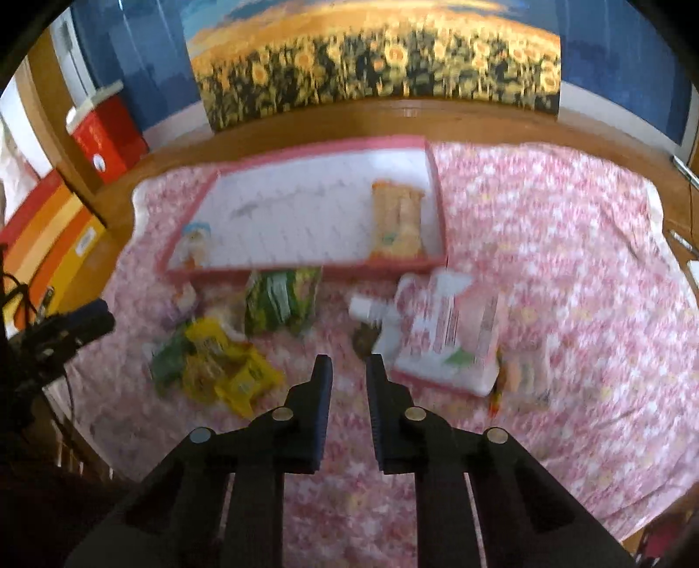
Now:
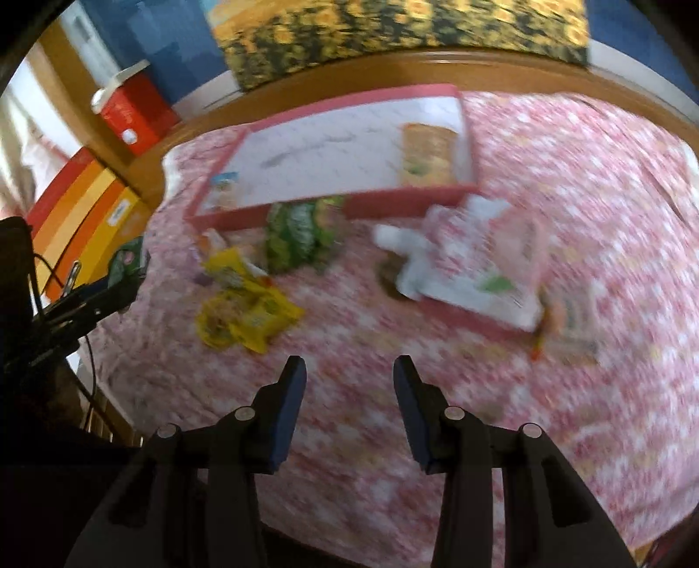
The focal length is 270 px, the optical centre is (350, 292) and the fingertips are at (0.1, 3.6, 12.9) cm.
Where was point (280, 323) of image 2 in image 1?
[265, 387]
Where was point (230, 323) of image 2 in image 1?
[214, 384]
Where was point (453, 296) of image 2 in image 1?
[422, 370]
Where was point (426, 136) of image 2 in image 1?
[396, 196]
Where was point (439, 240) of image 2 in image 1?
[409, 316]
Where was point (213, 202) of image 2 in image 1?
[185, 252]
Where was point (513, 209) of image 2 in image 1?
[476, 285]
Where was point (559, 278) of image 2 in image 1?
[516, 338]
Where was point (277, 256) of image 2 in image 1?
[256, 322]
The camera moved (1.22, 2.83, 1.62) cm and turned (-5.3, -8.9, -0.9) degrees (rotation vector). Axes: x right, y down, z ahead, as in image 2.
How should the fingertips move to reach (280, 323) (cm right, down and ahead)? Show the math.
Same point in image 1: (265, 387)
Lens distortion: too large to triangulate
Depth: about 16.8 cm
Right of the camera: about -4.5 cm
Down from the camera: about 2.0 cm
From the fingertips = (right, down, depth) - fingertips = (-4.5, 2.0, 16.8) - (0.1, 3.6, 12.9) = (-4.6, -1.6, 3.9) cm
Is that point where the fingertips would close? no
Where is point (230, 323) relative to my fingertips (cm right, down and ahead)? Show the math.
Same point in image 1: (214, 384)
Lens distortion: too large to triangulate
Depth: about 17.1 cm
Right of the camera: about -8.3 cm
Down from the camera: about 2.1 cm
From the fingertips = (right, down, depth) - fingertips = (-8.3, 2.1, 17.1) - (0.1, 3.6, 12.9) = (-8.4, -1.5, 4.2) cm
Is that point where the fingertips would close? no
